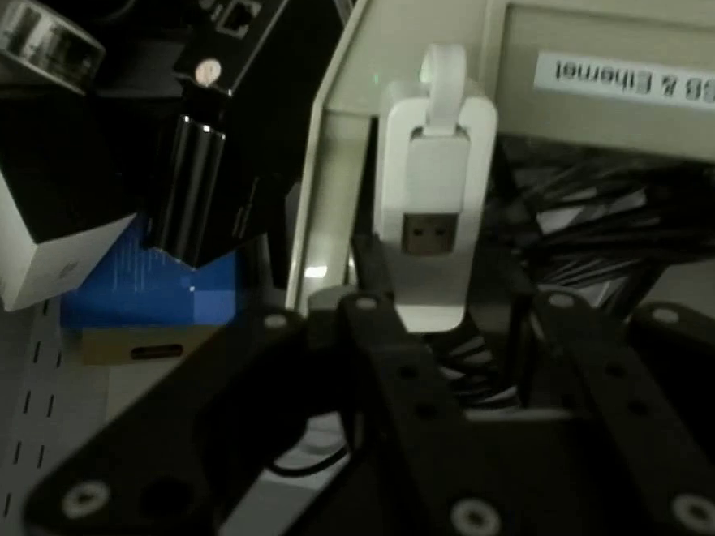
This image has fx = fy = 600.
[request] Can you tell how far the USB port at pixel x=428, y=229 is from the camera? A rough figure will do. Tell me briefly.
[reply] From the lens, the USB port at pixel x=428, y=229 is about 6 in away.
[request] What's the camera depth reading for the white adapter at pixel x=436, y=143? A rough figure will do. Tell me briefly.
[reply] From the lens, the white adapter at pixel x=436, y=143 is about 6 in away.
